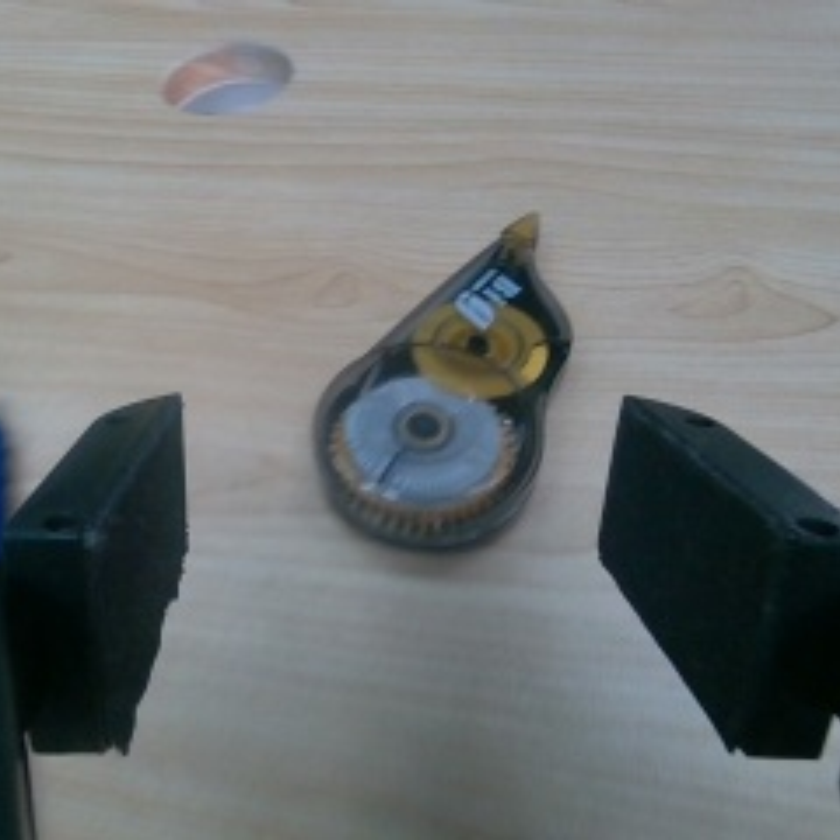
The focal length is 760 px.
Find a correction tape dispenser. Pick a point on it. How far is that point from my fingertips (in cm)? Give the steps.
Where the fingertips would meet: pixel (381, 463), depth: about 11.2 cm
Correction tape dispenser: pixel (428, 428), depth: about 16.2 cm
Forward = object depth - fingertip depth = 16.2 - 11.2 = 5.0 cm
Right of the fingertips: about 1.4 cm
Down from the fingertips: about -0.5 cm
Distance = sqrt(forward^2 + right^2 + down^2) = sqrt(5.0^2 + 1.4^2 + (-0.5)^2) = 5.2 cm
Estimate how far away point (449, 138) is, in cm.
24.6
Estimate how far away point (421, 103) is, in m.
0.259
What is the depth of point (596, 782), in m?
0.132
